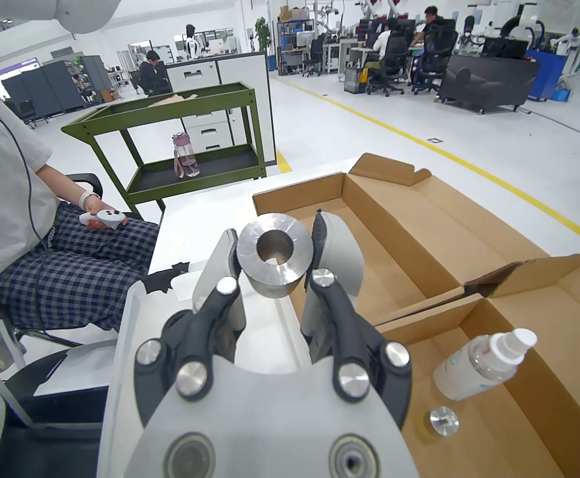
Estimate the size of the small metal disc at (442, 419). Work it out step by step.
True size ≈ 2.4 cm
Opposite edges: (437, 407), (450, 435)
Size in the image = √((450 - 437)² + (435 - 407)²) = 31 px
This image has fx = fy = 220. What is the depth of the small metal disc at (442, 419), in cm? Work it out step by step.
Distance from the camera = focal length · true size / size in the image = 220 · 2.4 / 31 = 17.0 cm
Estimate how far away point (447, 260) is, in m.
0.282
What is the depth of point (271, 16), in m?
4.741
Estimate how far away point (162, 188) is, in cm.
95.3
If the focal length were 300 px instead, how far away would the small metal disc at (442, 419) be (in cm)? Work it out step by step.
Distance from the camera = focal length · true size / size in the image = 300 · 2.4 / 31 = 23.2 cm
